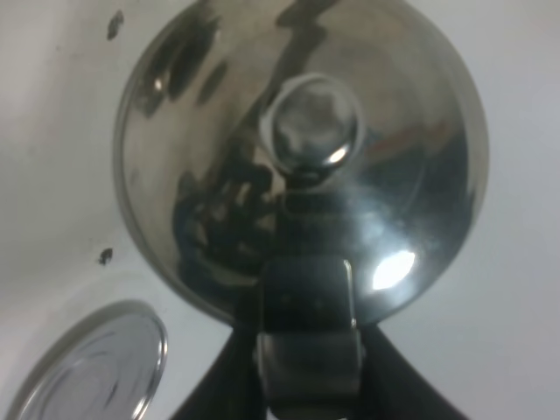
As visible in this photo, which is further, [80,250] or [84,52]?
[80,250]

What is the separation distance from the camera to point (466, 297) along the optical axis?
39.9cm

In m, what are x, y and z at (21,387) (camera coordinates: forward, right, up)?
(0.203, -0.098, -0.066)

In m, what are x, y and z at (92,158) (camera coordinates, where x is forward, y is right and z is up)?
(0.192, -0.068, 0.019)

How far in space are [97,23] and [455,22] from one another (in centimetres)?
25.6

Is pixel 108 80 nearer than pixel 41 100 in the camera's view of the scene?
No

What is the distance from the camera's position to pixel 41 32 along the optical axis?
156mm

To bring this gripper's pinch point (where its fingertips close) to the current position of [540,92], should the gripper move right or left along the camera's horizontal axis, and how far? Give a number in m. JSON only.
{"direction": "right", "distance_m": 0.163}

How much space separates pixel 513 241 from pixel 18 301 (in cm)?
31.8

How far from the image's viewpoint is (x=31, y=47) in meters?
0.155

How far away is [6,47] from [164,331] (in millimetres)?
175

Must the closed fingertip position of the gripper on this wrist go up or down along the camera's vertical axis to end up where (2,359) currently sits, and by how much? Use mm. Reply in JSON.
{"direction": "down", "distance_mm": 22}

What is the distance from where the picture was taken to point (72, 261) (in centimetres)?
20.2

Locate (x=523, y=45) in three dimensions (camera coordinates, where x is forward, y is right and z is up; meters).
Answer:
(0.342, 0.153, 0.105)

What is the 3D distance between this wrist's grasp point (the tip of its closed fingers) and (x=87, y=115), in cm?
11.2

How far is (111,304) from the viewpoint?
0.234 metres

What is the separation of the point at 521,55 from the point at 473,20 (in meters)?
0.038

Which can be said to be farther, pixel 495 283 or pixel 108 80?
pixel 495 283

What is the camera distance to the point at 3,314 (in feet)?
0.600

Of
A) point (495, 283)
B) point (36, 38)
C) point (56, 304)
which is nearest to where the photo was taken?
point (36, 38)

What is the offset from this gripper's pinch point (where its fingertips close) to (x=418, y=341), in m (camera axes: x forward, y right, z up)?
(0.301, 0.105, -0.073)

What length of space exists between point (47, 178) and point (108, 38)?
0.051m

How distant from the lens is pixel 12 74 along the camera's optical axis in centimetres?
15.3

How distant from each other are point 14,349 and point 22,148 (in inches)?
3.00

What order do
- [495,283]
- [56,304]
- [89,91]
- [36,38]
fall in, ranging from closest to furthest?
[36,38] → [89,91] → [56,304] → [495,283]

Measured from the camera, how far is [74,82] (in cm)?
17.3

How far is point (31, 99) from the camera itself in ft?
0.529
